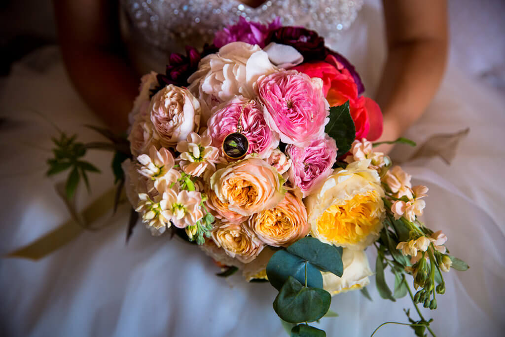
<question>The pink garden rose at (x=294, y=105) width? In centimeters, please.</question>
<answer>7.8</answer>
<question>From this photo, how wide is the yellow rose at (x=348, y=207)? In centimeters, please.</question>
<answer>9.6</answer>
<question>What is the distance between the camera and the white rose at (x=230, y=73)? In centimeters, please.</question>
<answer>43.6</answer>
